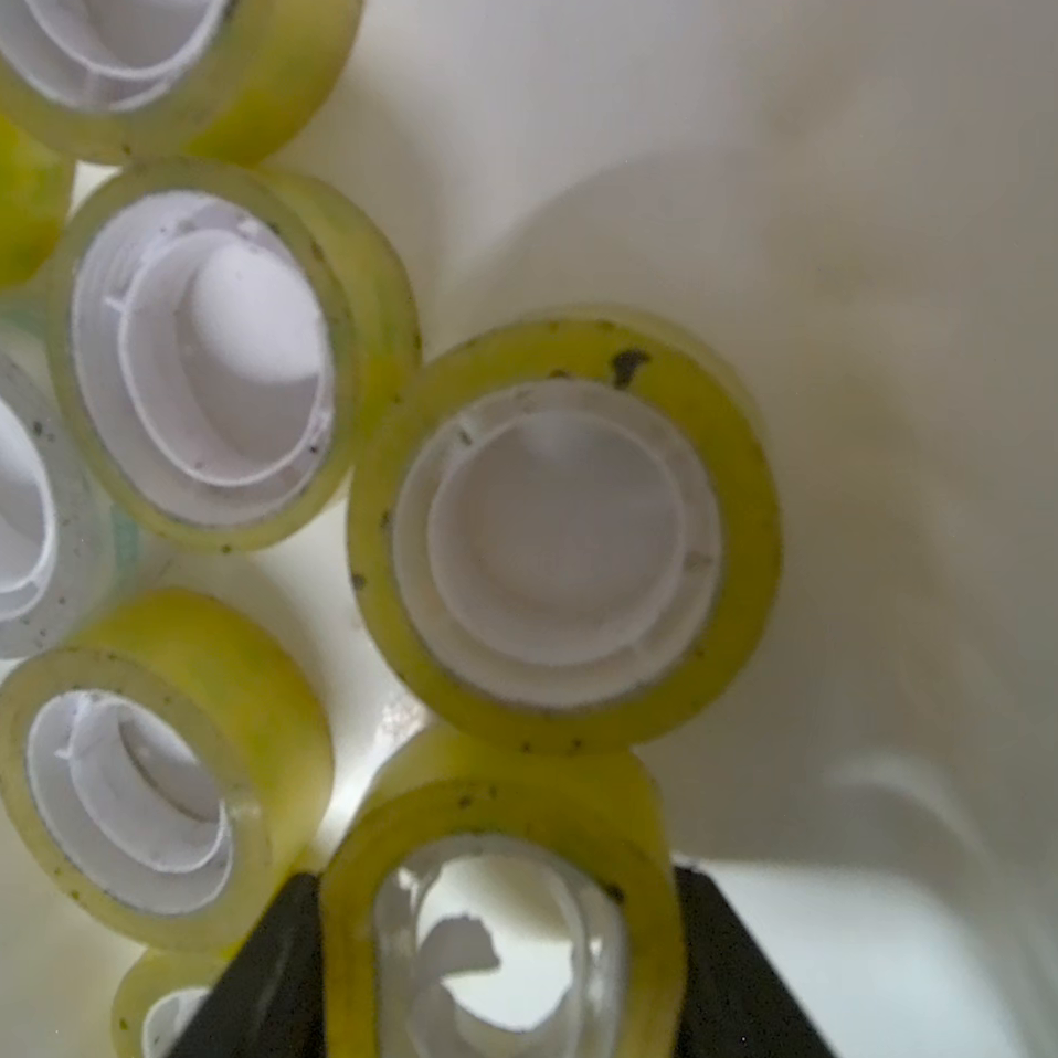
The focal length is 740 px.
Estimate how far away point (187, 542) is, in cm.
9.3
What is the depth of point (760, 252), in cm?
8.2
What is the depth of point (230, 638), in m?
0.110
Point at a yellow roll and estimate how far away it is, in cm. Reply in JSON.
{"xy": [204, 705], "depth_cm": 10.1}
